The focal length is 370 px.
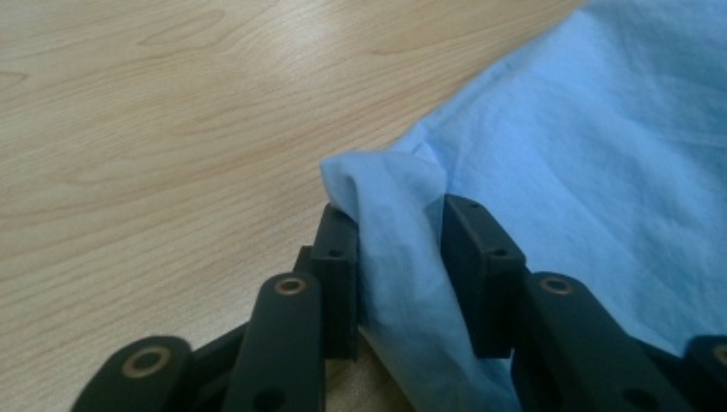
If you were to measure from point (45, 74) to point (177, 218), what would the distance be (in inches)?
3.06

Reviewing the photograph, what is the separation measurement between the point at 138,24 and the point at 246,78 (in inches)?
2.03

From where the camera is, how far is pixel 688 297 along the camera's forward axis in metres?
0.09

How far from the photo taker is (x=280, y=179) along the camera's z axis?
12.2cm

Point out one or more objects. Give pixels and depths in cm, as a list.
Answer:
- blue shirt [556, 155]: 12.0 cm

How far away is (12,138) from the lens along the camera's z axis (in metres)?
0.12

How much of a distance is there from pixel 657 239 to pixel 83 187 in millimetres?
167

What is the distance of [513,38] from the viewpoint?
17.4 centimetres

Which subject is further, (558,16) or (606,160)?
(558,16)

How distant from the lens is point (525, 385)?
0.220ft

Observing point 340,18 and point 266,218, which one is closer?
point 266,218

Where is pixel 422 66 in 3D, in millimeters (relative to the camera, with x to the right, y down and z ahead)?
(25, -59, 157)

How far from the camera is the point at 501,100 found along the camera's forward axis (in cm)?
13.1

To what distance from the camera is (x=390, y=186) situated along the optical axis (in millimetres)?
89

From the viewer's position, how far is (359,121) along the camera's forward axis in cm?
13.8

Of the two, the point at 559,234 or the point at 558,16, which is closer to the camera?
the point at 559,234

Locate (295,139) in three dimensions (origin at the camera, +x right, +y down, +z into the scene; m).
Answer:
(-0.024, -0.023, 0.130)

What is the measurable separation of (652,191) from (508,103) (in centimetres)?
5.1
